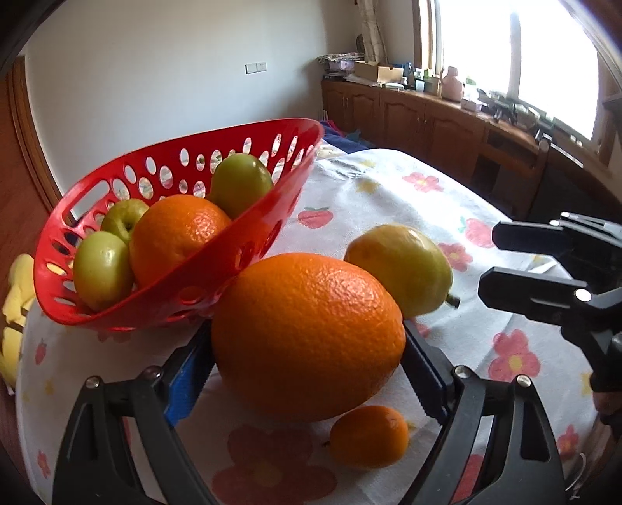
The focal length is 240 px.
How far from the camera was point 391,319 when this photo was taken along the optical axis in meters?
0.09

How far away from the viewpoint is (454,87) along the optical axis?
953 mm

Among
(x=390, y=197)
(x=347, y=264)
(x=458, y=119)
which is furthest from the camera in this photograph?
(x=458, y=119)

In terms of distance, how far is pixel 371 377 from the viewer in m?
0.08

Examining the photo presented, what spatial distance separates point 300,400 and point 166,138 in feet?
6.74

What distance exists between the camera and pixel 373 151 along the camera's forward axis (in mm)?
349

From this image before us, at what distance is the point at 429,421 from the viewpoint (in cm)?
10.2

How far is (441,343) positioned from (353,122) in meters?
1.92

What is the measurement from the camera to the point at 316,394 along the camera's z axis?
7.4cm

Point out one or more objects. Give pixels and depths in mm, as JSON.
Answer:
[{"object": "red perforated basket", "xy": [272, 221], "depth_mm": 99}, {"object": "yellow-green pear", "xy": [400, 268], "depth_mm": 119}, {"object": "small tangerine", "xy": [369, 437], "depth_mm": 79}, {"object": "large orange", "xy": [307, 334], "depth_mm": 75}]

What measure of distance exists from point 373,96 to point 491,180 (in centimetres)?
95.8

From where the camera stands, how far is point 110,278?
0.356 ft

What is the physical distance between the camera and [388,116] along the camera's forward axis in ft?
4.36

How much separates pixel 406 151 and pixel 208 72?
1.57 metres

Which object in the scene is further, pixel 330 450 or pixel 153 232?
pixel 153 232

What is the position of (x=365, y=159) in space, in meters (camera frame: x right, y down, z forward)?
(0.083, -0.146, 0.327)

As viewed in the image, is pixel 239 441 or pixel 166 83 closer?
pixel 239 441

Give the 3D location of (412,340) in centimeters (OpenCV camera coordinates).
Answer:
(4.4, 3.5, 9.0)
